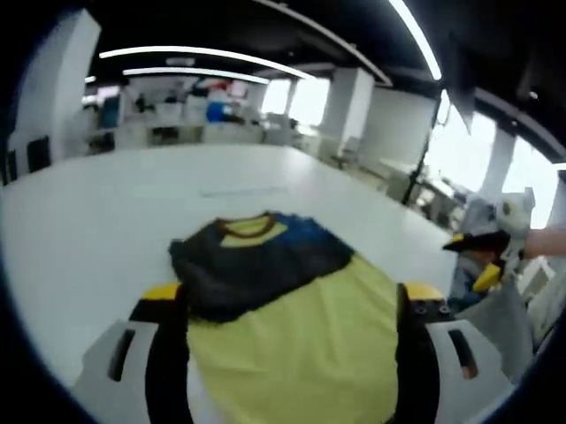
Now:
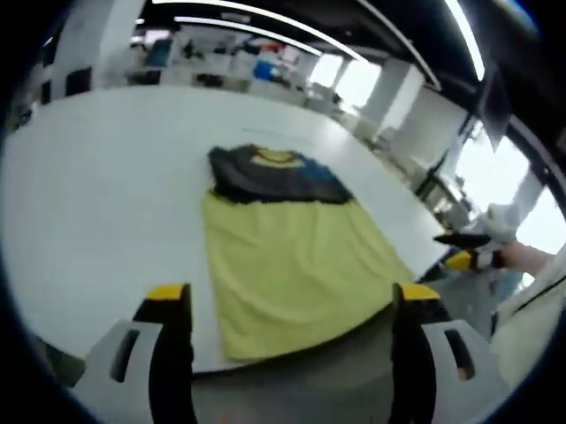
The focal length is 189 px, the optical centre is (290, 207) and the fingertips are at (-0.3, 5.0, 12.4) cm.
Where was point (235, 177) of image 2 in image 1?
[213, 292]
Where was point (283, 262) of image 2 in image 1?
[305, 380]
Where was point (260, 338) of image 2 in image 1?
out of view
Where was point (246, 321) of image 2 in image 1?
out of view
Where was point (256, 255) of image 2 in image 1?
[270, 385]
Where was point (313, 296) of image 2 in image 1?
[347, 403]
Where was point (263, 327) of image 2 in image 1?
out of view
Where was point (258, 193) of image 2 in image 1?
[246, 303]
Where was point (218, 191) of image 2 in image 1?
[195, 313]
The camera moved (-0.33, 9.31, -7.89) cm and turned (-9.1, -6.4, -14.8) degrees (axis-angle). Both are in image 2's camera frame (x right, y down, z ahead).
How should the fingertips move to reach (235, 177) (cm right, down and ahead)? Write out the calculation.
Same point in image 1: (213, 292)
Lens distortion: too large to triangulate
Depth ≈ 31.3 cm
Right of the camera ≈ -9.4 cm
Down from the camera ≈ -5.0 cm
From the fingertips = (right, down, depth) − fingertips = (-9.4, -5.0, 31.3) − (-0.3, 5.0, 12.4) = (-9.1, -10.0, 18.9) cm
Between the fingers? no
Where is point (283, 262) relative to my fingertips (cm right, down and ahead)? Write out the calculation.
Same point in image 1: (305, 380)
Lens distortion: too large to triangulate
Depth ≈ 24.9 cm
Right of the camera ≈ -0.9 cm
Down from the camera ≈ 7.6 cm
From the fingertips = (right, down, depth) − fingertips = (-0.9, 7.6, 24.9) − (-0.3, 5.0, 12.4) = (-0.6, 2.6, 12.5) cm
Between the fingers? no
